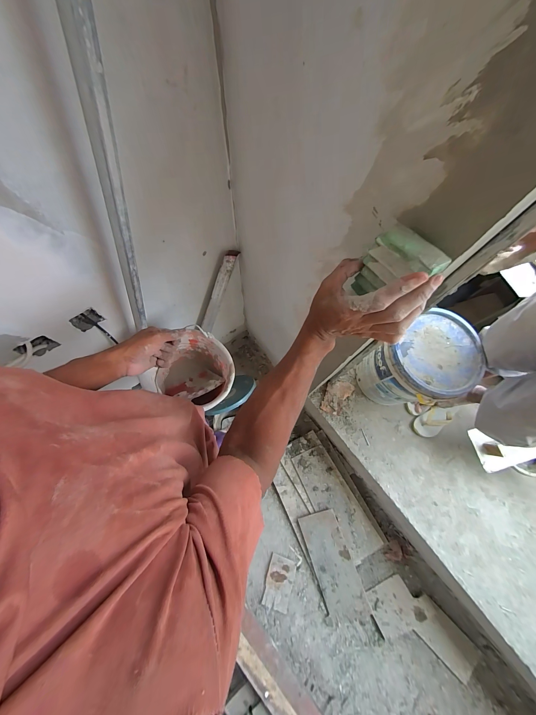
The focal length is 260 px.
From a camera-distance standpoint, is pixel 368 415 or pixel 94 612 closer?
pixel 94 612

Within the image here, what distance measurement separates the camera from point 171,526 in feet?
0.633

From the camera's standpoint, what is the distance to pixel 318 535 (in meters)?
1.175

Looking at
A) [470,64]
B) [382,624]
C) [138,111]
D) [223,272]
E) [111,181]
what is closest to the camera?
[470,64]

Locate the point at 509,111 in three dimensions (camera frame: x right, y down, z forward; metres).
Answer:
(0.181, -0.184, 0.192)

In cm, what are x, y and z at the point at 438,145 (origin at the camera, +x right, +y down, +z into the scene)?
(15.9, -19.8, 23.9)

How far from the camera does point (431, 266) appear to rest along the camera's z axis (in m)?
0.265

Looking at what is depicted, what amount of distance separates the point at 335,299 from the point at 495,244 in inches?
9.61

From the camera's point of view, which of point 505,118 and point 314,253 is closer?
point 505,118

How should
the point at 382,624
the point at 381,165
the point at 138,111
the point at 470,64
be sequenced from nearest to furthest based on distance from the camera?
1. the point at 470,64
2. the point at 381,165
3. the point at 138,111
4. the point at 382,624

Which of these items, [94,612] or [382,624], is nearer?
[94,612]

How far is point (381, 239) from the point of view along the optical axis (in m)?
0.287

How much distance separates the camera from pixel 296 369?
1.276ft

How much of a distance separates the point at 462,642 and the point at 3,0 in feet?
6.862

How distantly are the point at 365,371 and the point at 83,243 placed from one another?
39.61 inches

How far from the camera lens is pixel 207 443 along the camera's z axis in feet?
1.612

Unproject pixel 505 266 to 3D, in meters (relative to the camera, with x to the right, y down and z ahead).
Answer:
(0.564, -0.217, 0.608)

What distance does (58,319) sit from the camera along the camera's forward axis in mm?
573

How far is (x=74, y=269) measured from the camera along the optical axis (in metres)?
0.509

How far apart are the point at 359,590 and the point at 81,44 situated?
168.2 cm

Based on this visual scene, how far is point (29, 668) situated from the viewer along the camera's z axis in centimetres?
11.4

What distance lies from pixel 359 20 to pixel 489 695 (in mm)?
2035

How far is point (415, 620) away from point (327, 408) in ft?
3.224
